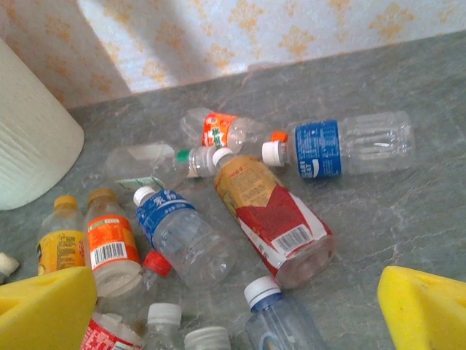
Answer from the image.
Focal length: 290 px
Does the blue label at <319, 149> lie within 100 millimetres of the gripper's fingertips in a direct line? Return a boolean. False
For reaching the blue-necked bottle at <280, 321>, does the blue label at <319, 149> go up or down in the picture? down
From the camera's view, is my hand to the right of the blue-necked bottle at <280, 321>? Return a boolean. False
